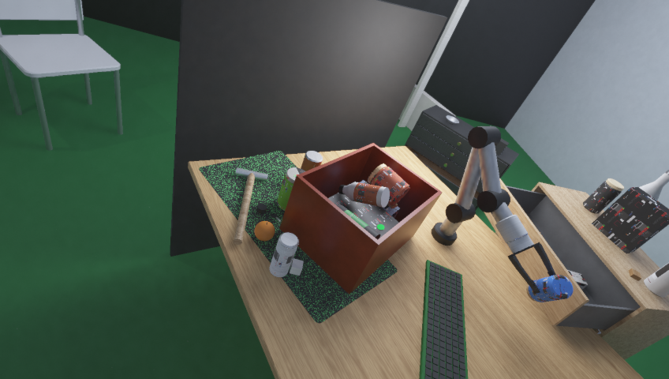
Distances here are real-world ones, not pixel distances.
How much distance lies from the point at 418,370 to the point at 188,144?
1079 millimetres

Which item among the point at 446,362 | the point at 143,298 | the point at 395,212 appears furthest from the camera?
the point at 143,298

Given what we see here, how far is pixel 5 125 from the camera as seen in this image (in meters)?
1.991

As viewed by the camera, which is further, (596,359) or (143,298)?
(143,298)

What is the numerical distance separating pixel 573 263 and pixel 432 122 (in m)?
1.531

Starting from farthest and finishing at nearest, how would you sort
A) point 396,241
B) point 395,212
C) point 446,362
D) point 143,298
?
1. point 143,298
2. point 395,212
3. point 396,241
4. point 446,362

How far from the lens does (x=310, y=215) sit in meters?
1.005

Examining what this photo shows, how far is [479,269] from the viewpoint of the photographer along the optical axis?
127.5 cm

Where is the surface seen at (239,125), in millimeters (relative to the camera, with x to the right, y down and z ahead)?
(-373, -252, 1384)

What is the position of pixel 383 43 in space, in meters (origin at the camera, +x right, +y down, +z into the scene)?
(0.202, -0.606, 1.470)

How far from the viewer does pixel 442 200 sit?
155.0cm

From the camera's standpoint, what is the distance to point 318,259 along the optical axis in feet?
3.436

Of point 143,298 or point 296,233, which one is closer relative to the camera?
point 296,233

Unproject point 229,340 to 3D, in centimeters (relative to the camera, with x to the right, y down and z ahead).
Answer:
(-44.3, 63.5, 148.5)

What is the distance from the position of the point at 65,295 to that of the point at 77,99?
153.8cm

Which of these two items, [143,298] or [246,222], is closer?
[246,222]

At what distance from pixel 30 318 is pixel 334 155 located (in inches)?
52.06

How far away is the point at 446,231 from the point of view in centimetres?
130.2

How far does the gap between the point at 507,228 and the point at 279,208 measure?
2.393 ft

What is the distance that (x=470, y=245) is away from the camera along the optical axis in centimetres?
136.5

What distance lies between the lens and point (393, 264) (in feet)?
3.796

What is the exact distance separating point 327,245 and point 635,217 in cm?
119.1

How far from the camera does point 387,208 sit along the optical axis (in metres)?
1.190
